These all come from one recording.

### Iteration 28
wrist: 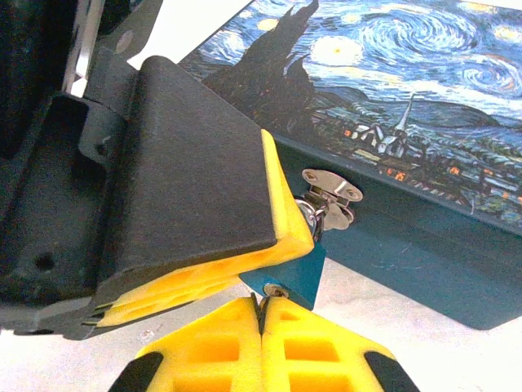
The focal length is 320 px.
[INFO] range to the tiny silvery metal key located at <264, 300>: 8.8 centimetres.
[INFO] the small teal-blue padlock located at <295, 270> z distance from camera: 9.6 centimetres.
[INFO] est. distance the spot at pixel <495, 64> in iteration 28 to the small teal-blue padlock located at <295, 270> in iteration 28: 11.5 centimetres.

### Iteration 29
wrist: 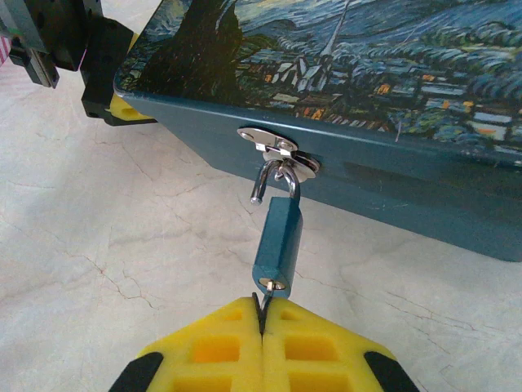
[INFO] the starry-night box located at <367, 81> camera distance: 8.4 centimetres.
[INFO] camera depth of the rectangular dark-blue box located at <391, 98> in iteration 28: 11.9 centimetres.

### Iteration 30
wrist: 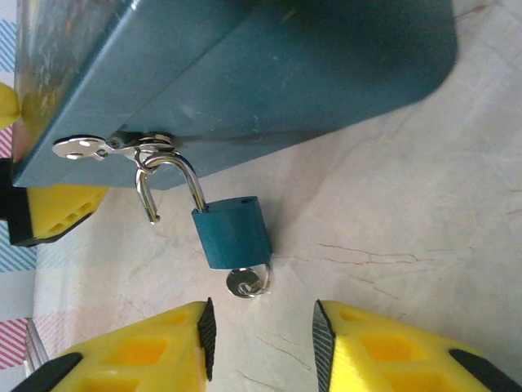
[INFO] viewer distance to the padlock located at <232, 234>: 11.3 centimetres.
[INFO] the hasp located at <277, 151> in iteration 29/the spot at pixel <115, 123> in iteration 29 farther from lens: The spot at pixel <115, 123> in iteration 29.

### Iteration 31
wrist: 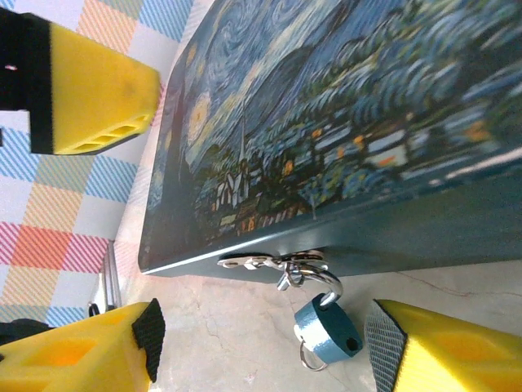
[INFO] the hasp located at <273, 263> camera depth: 9.5 centimetres.
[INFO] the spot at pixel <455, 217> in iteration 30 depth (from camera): 7.7 centimetres.
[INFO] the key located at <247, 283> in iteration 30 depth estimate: 12.7 centimetres.

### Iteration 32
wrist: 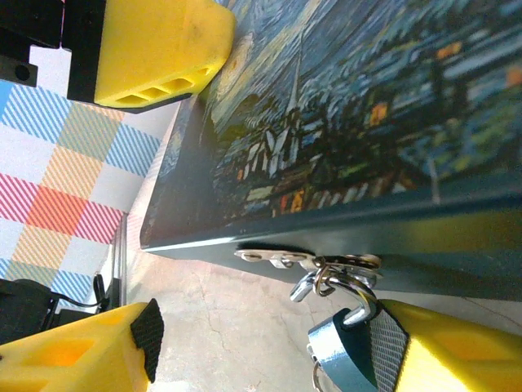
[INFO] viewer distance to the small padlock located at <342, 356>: 9.0 centimetres.

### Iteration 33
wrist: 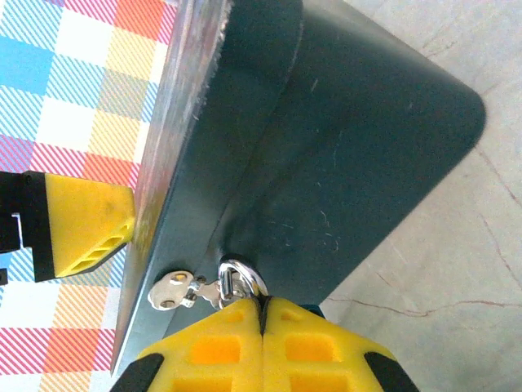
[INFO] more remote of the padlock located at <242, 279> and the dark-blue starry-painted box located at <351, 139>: The padlock.
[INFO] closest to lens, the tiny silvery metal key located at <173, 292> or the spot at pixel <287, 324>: The spot at pixel <287, 324>.
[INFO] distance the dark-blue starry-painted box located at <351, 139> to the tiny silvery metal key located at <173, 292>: 7.1 centimetres.
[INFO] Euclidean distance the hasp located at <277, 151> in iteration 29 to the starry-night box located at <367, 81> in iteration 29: 3.8 centimetres.
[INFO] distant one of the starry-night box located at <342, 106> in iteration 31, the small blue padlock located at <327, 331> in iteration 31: The small blue padlock.
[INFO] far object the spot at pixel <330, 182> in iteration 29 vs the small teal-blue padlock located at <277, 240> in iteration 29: The spot at pixel <330, 182> in iteration 29.
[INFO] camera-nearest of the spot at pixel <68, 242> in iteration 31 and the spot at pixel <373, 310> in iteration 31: The spot at pixel <373, 310> in iteration 31.
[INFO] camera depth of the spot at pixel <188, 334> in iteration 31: 26.2 centimetres.
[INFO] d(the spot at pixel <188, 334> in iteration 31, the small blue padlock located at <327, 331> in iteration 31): 17.5 centimetres.
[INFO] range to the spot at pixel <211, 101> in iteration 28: 8.0 centimetres.
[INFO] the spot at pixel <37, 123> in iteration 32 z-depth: 56.2 centimetres.
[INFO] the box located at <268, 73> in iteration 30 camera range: 6.8 centimetres.
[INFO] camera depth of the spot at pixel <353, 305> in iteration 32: 12.5 centimetres.
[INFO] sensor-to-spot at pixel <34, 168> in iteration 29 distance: 29.8 centimetres.
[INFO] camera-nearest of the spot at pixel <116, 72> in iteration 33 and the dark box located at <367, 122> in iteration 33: The dark box located at <367, 122> in iteration 33.
